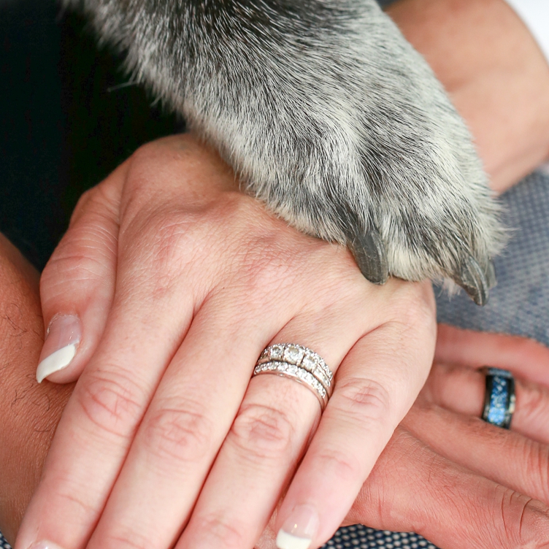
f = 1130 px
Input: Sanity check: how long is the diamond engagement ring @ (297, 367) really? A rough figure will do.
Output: 2 cm
